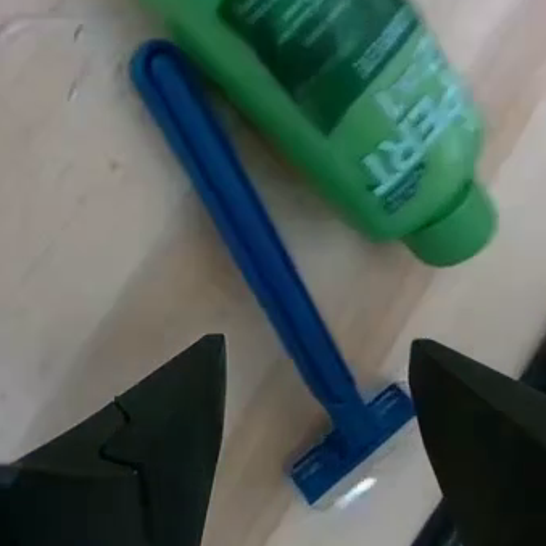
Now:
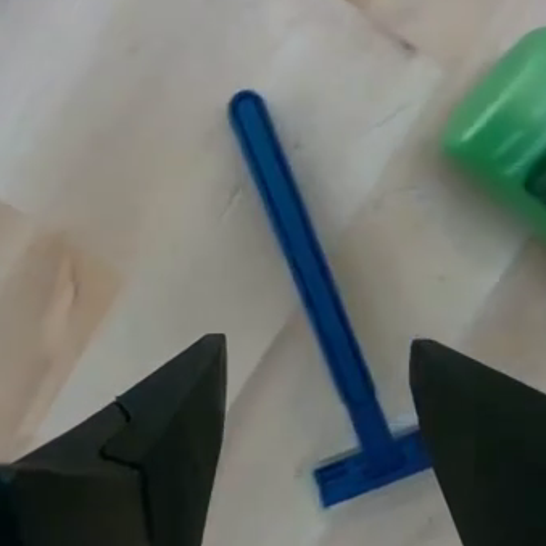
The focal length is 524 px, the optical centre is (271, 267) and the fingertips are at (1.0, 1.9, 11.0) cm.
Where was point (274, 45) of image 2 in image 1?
out of view
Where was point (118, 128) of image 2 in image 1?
out of view
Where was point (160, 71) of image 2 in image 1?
out of view
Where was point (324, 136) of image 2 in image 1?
out of view
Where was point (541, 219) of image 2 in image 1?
[245, 69]
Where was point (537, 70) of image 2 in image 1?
out of view
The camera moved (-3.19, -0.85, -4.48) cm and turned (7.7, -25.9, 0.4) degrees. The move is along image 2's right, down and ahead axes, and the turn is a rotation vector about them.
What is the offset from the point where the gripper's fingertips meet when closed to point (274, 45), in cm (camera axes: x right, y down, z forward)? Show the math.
Same point in image 1: out of view, so can't triangulate
Estimated depth ≈ 13.6 cm
Right of the camera = (x − centre x) × depth ÷ focal length = (274 − 271) × 13.6 ÷ 524 = 0.1 cm
Down from the camera = (y − centre y) × depth ÷ focal length = (45 − 267) × 13.6 ÷ 524 = -5.8 cm
Offset = (right, down, depth) − fingertips = (0.1, -5.8, 13.6) − (1.0, 1.9, 11.0) = (-0.9, -7.7, 2.6) cm
Would the fingertips close on that exact spot? no
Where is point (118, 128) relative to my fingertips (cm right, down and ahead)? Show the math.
Same point in image 1: out of view, so can't triangulate
Estimated depth ≈ 13.7 cm
Right of the camera = (x − centre x) × depth ÷ focal length = (118 − 271) × 13.7 ÷ 524 = -4.0 cm
Down from the camera = (y − centre y) × depth ÷ focal length = (128 − 267) × 13.7 ÷ 524 = -3.6 cm
Offset = (right, down, depth) − fingertips = (-4.0, -3.6, 13.7) − (1.0, 1.9, 11.0) = (-5.0, -5.5, 2.7) cm
Would the fingertips close on that exact spot? no
